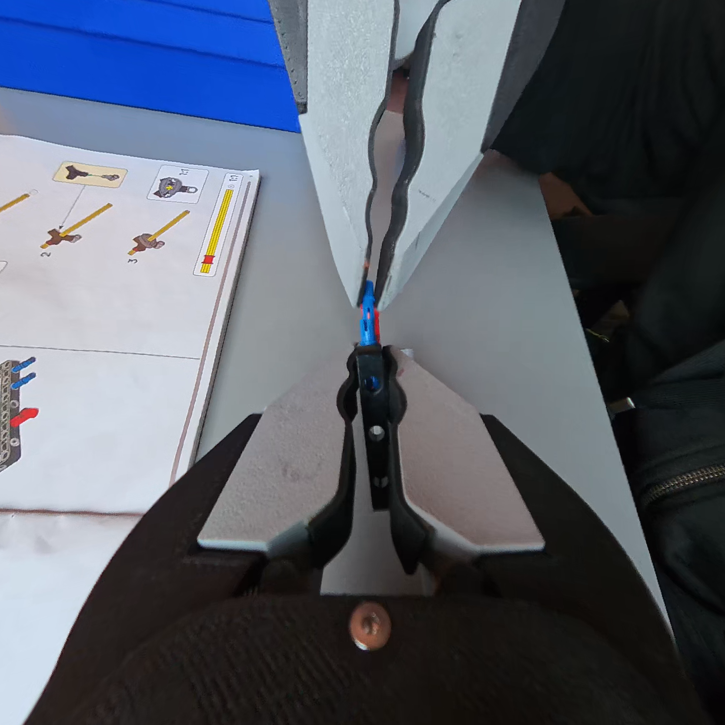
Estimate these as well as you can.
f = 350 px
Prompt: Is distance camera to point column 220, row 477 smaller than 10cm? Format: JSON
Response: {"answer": true}

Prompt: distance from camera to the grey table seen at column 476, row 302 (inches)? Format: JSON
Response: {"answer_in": 10.1}

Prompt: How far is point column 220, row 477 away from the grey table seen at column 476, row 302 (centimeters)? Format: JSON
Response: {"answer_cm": 22.4}

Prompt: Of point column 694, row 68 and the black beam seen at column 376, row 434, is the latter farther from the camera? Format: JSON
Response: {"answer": false}

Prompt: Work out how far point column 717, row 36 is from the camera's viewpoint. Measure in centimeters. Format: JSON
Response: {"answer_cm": 24.5}

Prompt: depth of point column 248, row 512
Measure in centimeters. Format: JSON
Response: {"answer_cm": 6.9}

